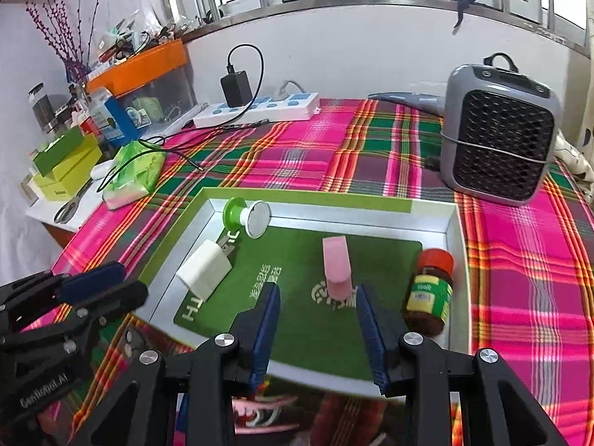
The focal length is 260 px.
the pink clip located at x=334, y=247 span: 5 centimeters
